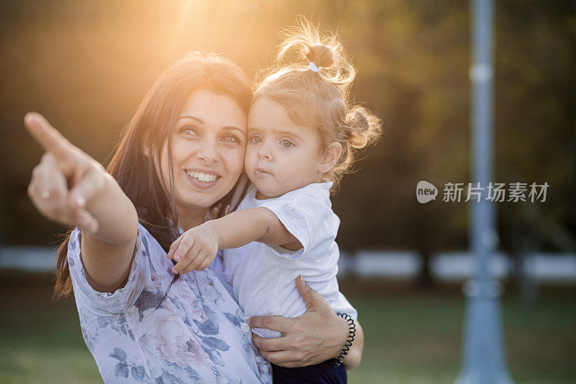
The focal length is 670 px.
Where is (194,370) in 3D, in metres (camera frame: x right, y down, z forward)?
(-0.30, 0.56, 2.10)

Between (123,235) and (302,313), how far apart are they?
1057 mm

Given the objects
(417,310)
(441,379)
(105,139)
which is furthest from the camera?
(417,310)

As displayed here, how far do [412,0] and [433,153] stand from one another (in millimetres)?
3373

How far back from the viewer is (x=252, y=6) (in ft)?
30.5

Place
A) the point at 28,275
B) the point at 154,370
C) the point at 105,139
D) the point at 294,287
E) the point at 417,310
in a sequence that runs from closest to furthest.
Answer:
the point at 154,370 < the point at 294,287 < the point at 105,139 < the point at 417,310 < the point at 28,275

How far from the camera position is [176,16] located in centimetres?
949

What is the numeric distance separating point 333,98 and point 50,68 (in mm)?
11189

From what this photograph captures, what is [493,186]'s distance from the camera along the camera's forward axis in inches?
505

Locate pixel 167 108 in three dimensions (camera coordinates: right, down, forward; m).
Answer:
(-0.41, -0.29, 2.29)

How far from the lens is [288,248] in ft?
7.65

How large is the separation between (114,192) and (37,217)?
16599 mm

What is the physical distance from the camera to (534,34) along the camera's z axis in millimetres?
14031

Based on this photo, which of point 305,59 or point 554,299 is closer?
point 305,59

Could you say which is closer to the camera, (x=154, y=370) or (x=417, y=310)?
(x=154, y=370)

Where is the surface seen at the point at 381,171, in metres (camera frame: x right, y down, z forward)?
(2.54, -0.55, 18.17)

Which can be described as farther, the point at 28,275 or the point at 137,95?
the point at 28,275

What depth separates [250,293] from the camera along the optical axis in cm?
244

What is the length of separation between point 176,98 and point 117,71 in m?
9.76

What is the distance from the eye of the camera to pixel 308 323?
250 cm

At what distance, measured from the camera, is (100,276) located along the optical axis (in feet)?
6.10

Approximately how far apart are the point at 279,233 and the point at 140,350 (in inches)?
22.6

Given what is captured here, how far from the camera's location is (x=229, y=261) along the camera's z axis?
2549 mm
